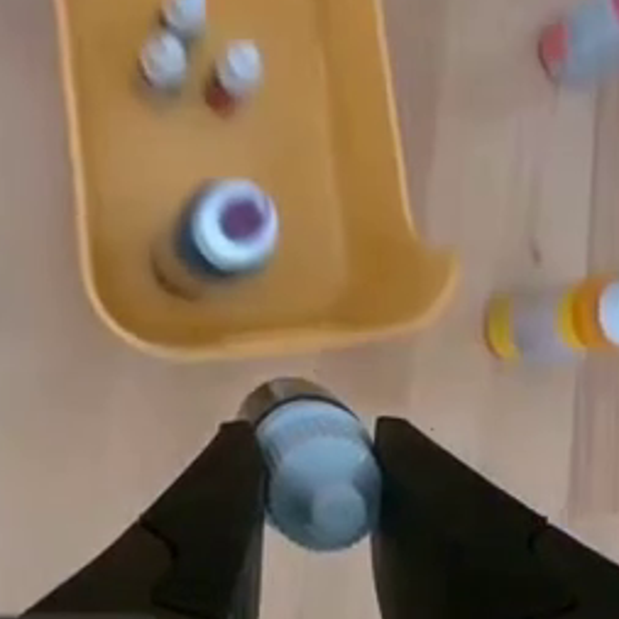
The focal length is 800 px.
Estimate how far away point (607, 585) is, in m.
0.061
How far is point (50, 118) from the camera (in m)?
0.351
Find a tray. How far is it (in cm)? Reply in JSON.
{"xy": [113, 231], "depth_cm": 35.0}
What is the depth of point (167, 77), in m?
0.333
